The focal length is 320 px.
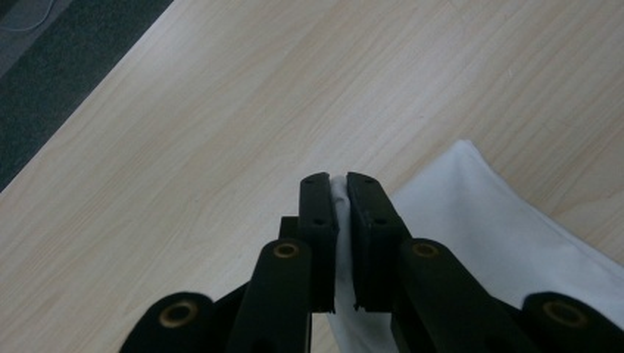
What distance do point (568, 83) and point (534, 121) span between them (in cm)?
3.5

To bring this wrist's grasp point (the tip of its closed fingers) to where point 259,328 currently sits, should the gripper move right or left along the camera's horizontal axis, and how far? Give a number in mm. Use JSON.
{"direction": "left", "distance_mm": 18}

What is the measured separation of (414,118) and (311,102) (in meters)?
0.08

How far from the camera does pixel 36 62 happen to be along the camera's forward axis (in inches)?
46.18

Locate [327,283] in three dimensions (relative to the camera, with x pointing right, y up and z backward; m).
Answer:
(0.004, -0.027, -0.081)

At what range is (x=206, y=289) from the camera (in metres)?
0.25

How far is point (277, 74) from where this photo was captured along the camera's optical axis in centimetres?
25.9

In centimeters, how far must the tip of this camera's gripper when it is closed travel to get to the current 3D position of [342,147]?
13.2

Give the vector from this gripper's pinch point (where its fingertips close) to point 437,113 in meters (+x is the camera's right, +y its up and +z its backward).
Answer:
(0.082, 0.053, -0.119)

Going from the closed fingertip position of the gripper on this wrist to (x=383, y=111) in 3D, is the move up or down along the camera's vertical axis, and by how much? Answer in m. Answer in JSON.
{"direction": "up", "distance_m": 0.057}

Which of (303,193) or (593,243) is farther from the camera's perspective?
(593,243)

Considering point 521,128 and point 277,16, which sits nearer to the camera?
point 521,128

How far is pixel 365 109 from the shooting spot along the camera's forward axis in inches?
9.56

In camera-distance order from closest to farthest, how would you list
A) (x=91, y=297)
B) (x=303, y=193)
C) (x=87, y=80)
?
(x=303, y=193) → (x=91, y=297) → (x=87, y=80)

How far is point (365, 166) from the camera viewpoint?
0.778ft

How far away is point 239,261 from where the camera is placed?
9.64 inches

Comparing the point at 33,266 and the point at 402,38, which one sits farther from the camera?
the point at 33,266

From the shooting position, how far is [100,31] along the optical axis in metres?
1.14

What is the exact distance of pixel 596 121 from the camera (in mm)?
214

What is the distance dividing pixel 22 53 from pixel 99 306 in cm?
141.6

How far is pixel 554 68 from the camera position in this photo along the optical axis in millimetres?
223

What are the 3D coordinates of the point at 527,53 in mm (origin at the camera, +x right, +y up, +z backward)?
(155, 89, -227)

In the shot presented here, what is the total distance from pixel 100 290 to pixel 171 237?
76 mm

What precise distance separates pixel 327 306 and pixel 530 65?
23.7cm

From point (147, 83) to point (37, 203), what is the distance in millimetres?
148

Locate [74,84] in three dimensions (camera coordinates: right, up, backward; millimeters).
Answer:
(-849, 330, -1132)

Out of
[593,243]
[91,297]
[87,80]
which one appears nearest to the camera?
[593,243]
